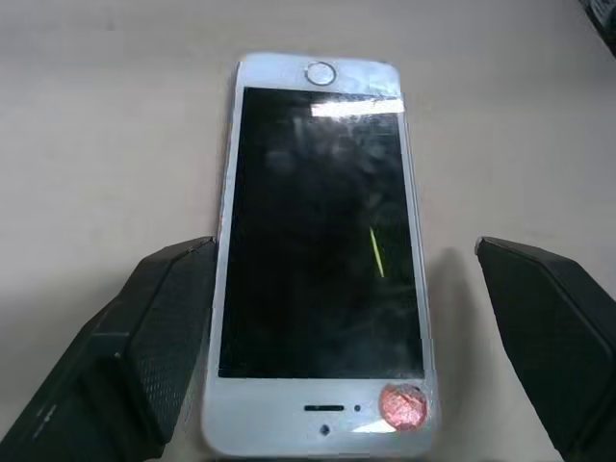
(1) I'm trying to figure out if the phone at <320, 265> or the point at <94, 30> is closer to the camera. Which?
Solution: The nearer one is the phone at <320, 265>.
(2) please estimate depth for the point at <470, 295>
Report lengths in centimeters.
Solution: The depth is 10.5 cm.
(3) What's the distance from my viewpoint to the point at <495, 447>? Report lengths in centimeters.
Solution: Maybe 9.0 cm.
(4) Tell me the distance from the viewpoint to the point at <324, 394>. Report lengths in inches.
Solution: That's 3.4 in.
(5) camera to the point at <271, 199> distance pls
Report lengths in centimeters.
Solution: Close to 10.6 cm.
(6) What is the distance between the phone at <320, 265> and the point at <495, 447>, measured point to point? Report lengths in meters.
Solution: roughly 0.060 m
